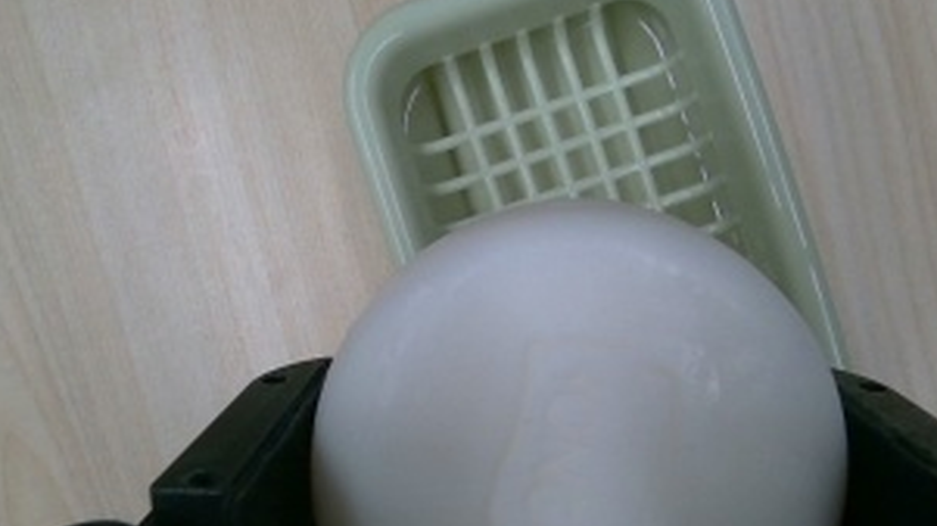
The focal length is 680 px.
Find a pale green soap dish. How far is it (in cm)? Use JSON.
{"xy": [546, 88], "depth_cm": 16.3}
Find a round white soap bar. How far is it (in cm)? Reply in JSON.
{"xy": [580, 449], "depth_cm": 7.0}
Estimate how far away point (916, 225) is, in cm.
17.3
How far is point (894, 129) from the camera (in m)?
0.17
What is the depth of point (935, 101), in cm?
17.1
